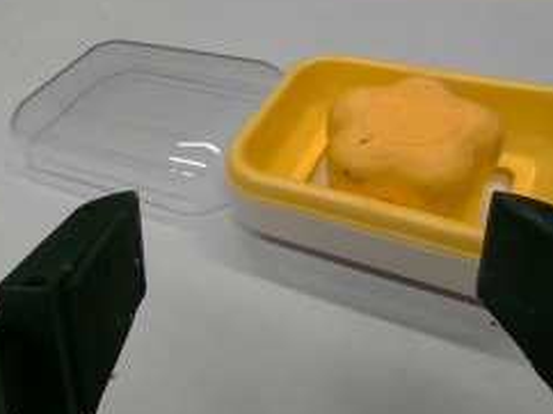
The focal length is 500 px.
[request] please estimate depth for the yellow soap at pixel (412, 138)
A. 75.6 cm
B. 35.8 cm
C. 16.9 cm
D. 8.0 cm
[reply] C
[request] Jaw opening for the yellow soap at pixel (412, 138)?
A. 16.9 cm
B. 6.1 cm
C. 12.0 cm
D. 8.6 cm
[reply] B
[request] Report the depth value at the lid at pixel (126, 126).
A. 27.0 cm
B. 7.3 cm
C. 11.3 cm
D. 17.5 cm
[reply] A
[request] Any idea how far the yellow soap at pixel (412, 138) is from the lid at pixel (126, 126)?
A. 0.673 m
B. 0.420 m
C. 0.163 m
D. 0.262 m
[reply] C
